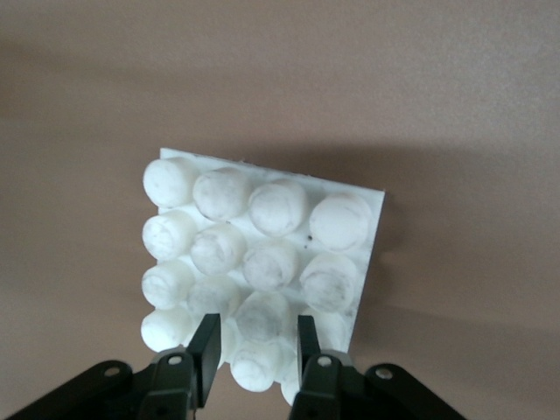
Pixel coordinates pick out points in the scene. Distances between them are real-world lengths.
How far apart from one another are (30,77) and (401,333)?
0.283 metres

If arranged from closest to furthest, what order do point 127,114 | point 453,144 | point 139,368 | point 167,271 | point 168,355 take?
point 168,355 < point 453,144 < point 167,271 < point 127,114 < point 139,368

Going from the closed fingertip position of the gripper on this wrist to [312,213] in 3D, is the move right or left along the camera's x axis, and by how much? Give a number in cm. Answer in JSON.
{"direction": "right", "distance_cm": 2.4}

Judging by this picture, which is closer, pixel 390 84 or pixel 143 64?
pixel 390 84

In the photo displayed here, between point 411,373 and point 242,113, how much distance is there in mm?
170

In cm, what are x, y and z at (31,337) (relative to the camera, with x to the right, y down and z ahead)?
(-21.7, 10.9, 29.0)

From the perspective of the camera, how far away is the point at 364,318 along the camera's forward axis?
0.612 feet

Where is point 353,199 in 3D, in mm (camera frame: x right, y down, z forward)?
(30, -5, 144)

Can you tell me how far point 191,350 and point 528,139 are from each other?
0.545 ft

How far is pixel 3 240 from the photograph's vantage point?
0.272m

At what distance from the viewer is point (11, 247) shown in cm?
27.0

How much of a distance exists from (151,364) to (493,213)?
0.160 meters

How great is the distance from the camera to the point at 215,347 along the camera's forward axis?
151mm

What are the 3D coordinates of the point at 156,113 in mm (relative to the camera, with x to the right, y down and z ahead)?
(-74, -58, 198)

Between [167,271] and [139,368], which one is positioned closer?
[167,271]

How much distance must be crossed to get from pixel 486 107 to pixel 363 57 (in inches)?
2.30

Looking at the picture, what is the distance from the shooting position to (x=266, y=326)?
6.32 inches

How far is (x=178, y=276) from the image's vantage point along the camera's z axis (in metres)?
0.175

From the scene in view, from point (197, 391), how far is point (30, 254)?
22.4 centimetres

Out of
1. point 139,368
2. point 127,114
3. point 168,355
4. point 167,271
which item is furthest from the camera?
point 139,368

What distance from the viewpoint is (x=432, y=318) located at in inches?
7.02

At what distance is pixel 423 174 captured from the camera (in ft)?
0.524

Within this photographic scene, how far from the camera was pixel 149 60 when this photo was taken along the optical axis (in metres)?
0.192

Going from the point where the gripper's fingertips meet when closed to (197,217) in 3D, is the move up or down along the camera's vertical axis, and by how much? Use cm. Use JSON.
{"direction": "up", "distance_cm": 5.7}

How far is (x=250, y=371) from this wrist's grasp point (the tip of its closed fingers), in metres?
0.020

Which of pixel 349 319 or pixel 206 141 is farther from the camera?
pixel 206 141

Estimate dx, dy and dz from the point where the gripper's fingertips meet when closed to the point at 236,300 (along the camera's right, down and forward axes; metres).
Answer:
(-0.012, -0.014, 0.009)
